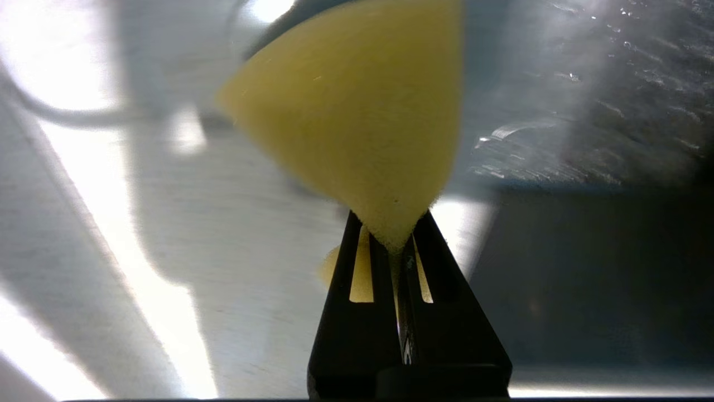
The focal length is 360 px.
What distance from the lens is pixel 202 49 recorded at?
0.446ft

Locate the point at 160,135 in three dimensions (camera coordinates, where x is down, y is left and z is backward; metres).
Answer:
(-0.031, 0.087, -0.158)

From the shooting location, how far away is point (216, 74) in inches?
5.62

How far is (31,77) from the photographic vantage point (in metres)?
0.140

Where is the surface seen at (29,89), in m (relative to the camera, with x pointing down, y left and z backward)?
(-0.047, 0.131, -0.143)

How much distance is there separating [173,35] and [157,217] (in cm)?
9.7

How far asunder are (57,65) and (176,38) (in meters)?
0.049

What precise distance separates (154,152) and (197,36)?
0.059m

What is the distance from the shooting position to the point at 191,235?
19.7 centimetres

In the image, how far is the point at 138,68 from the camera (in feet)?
0.456

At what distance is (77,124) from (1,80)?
27 millimetres

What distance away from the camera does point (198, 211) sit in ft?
0.613

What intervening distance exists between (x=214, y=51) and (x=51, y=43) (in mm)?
59

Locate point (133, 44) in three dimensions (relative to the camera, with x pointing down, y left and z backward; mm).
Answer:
(-60, 84, -133)

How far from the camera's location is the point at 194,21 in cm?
12.9

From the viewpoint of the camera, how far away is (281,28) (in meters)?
0.139

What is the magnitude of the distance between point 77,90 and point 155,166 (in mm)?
41

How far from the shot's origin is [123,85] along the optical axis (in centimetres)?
14.3
